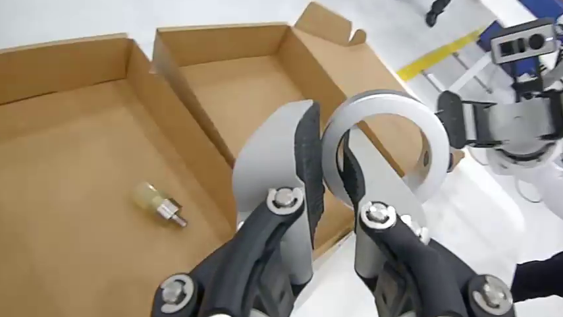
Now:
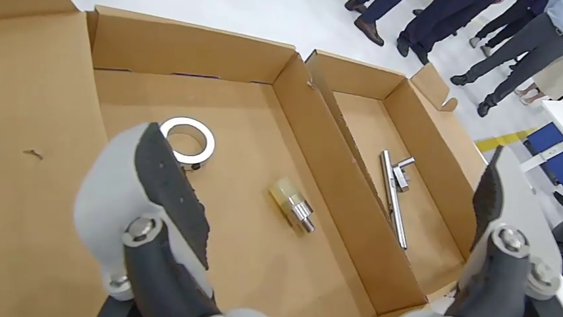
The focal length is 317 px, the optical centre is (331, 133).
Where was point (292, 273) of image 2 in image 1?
[170, 271]
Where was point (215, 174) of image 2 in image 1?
[61, 200]
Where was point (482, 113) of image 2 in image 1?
[431, 23]
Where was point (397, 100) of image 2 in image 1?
[287, 51]
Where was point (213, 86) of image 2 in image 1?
[49, 103]
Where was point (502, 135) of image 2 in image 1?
[454, 41]
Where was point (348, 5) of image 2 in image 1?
out of view
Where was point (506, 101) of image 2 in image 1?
[455, 4]
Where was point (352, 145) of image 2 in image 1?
[210, 128]
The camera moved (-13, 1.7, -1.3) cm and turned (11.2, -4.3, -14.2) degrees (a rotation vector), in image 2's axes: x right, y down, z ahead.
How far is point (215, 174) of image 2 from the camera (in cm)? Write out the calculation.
Match in image 1: (61, 200)
Lens distortion: too large to triangulate
Depth by eye ≈ 30.0 cm
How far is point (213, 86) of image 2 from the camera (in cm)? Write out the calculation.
Match in image 1: (49, 103)
Lens distortion: too large to triangulate
Depth by eye ≈ 36.0 cm
